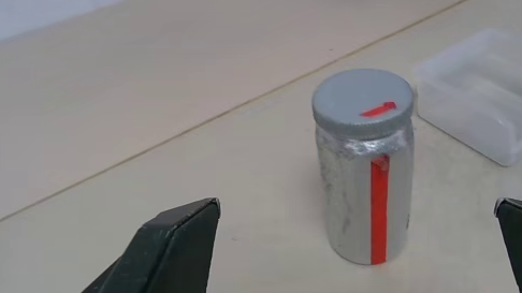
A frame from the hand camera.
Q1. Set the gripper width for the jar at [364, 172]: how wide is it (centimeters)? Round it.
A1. 4 centimeters

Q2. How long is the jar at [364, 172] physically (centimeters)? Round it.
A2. 10 centimeters

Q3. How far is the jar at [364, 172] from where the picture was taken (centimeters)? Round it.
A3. 19 centimeters

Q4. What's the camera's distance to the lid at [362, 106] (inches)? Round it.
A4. 7 inches

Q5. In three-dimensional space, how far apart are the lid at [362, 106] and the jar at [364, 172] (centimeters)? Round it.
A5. 3 centimeters

